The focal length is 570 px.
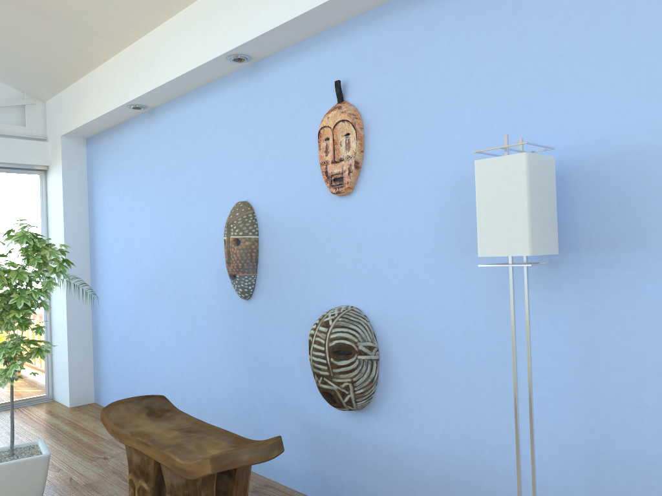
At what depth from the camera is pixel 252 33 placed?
2704mm

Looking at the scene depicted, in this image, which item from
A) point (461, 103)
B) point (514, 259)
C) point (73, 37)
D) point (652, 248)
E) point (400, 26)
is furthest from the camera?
point (73, 37)

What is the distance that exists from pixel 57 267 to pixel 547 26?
2.52 metres

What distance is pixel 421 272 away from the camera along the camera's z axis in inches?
88.7

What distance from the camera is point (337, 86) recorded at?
2.53m

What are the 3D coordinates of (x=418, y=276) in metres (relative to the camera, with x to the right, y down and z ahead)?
(0.35, 0.11, 2.27)

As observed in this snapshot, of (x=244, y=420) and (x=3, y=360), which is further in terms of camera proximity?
(x=244, y=420)

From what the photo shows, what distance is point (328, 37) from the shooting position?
2613 mm

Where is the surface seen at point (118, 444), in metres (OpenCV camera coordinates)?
(-1.36, 1.26, 3.67)

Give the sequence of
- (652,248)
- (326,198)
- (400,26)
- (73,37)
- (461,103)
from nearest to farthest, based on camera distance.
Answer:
(652,248) → (461,103) → (400,26) → (326,198) → (73,37)

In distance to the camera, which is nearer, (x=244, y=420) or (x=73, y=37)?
(x=244, y=420)

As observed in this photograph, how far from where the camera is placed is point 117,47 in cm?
373

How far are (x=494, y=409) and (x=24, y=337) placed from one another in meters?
2.38

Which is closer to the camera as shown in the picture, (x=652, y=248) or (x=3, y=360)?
(x=652, y=248)

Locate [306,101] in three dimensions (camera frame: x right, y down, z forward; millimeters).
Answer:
(-119, -699, 2738)

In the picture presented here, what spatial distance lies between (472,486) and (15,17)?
3807 mm

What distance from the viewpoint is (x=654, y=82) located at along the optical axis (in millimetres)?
1634

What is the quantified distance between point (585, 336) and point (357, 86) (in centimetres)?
138

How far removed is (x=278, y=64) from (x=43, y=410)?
3447 mm

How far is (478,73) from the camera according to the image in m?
2.05

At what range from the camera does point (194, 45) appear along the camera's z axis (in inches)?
122

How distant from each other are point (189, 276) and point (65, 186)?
5.91 ft

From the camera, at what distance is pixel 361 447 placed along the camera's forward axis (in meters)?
2.51
